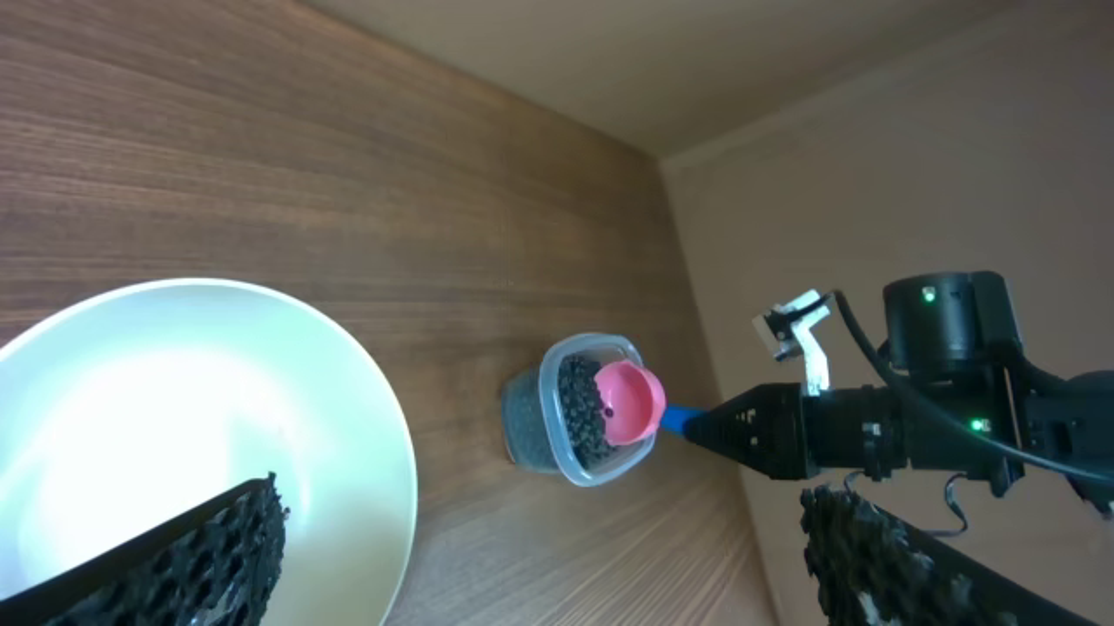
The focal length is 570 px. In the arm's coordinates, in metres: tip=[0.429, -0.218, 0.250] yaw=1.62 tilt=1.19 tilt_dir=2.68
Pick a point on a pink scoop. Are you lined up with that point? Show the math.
Pink scoop: at (632, 392)
Spot straight below the gripper: (81, 566)
Error right in the picture ≈ 0.327 m
Error up in the picture ≈ 0.157 m
Picture right, in the arm's axes = (cos(yaw), sin(yaw)) = (cos(1.62), sin(1.62)) = (-0.049, 0.999)
Picture up, in the arm's axes = (-sin(yaw), cos(yaw)) = (-0.999, -0.049)
Move = error right × picture right + error up × picture up = 0.327 × (-0.049, 0.999) + 0.157 × (-0.999, -0.049) = (-0.173, 0.319) m
New position = tip + move = (0.429, -0.218) + (-0.173, 0.319) = (0.256, 0.101) m
Distance to move = √((-0.173)² + 0.319²) = 0.363 m
Lined up (within 0.02 m)? 0.363 ≥ 0.02, so no
